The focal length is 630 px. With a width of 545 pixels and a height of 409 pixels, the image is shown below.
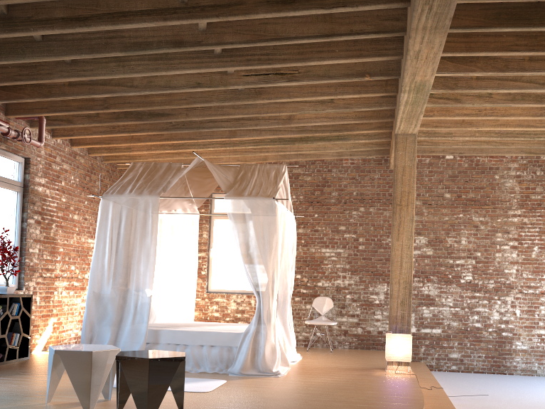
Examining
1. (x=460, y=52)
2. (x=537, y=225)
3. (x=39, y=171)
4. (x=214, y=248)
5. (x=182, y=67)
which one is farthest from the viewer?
(x=214, y=248)

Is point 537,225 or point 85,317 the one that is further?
point 537,225

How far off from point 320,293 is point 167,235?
2.93m

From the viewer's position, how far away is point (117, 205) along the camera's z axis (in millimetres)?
7841

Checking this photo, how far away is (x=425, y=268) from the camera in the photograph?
10603mm

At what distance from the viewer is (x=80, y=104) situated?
807 cm

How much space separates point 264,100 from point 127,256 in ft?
8.28

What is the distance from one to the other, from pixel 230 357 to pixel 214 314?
3.75 m

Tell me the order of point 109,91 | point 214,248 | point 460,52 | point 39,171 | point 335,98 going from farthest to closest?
point 214,248, point 39,171, point 335,98, point 109,91, point 460,52

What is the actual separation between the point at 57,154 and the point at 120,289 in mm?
2868

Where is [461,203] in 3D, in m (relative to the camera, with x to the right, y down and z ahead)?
(3.23, -0.02, 10.66)

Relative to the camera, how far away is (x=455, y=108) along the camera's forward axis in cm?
850

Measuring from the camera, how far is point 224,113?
8.38 meters

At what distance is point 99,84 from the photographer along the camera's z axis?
24.3 ft

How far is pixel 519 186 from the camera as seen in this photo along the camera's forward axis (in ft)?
34.6

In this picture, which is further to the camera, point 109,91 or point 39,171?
point 39,171

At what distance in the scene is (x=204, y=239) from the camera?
37.0 feet

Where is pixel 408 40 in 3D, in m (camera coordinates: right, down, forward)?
(1.12, -1.34, 5.30)

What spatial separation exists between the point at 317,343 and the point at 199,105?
4.92 m

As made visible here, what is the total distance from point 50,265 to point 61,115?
219 centimetres

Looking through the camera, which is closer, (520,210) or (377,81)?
(377,81)

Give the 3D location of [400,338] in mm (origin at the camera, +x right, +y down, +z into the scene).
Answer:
(1598, 1659, 7637)

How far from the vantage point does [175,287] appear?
943cm
